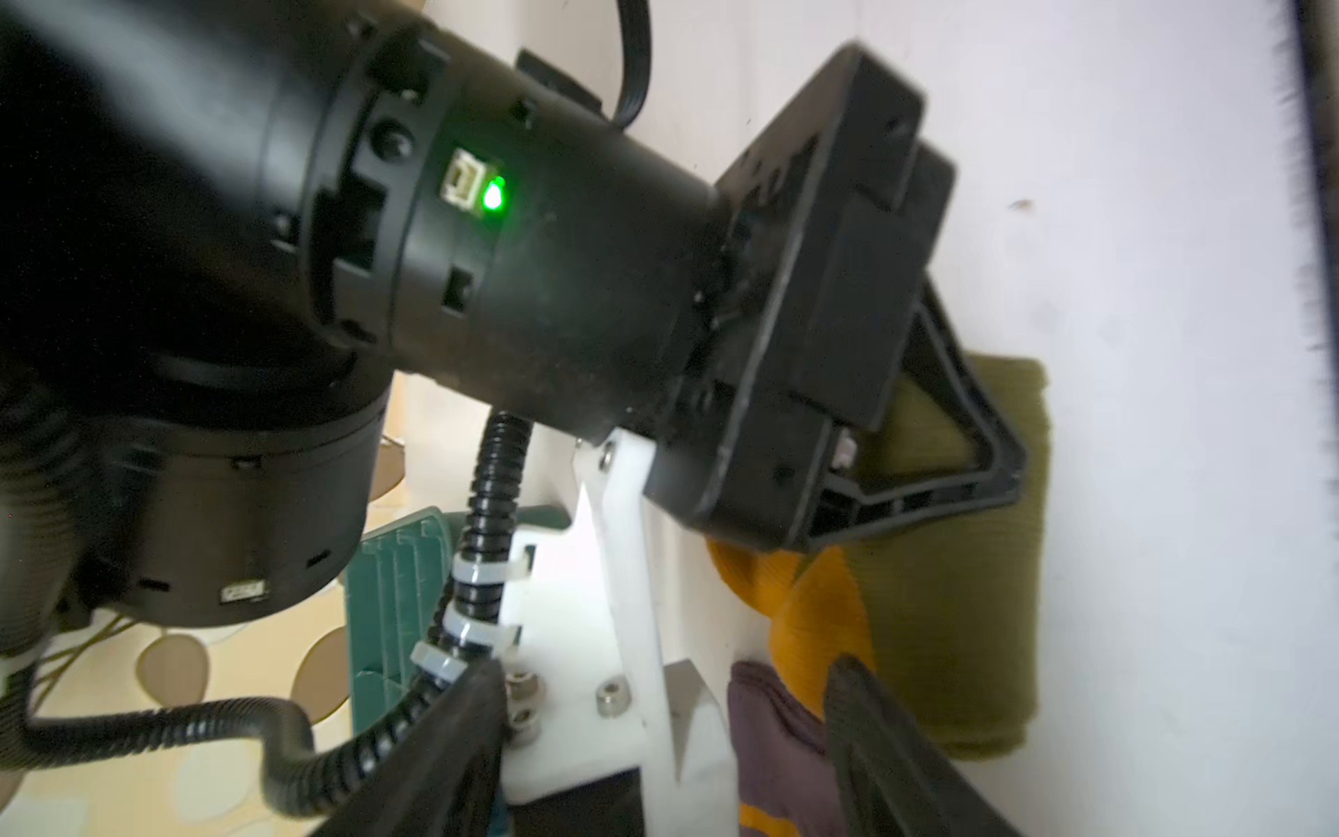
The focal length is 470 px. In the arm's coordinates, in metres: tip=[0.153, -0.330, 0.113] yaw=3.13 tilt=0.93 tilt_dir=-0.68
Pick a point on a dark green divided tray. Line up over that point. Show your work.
Dark green divided tray: pixel (397, 570)
Spot straight below the gripper: (666, 688)
Gap right in the image: about -0.369 m
Gap up in the image: about -0.048 m (as if seen from straight overhead; perspective puts the point's pixel above the landing spot)
Image right, in the arm's axes = (cos(yaw), sin(yaw)) = (cos(3.13), sin(3.13)) = (-1.000, 0.012)
Image up, in the arm's axes = (-sin(yaw), cos(yaw)) = (-0.012, -1.000)
Move = gap right * image right + gap up * image up = -0.369 * (-1.000, 0.012) + (-0.048) * (-0.012, -1.000) = (0.370, 0.044) m
New position = tip + move = (0.153, -0.330) + (0.370, 0.044) = (0.523, -0.286) m
Length of the move = sqrt(0.370^2 + 0.044^2) = 0.373 m
Lined up before moving (within 0.02 m)? 0.373 >= 0.02, so no
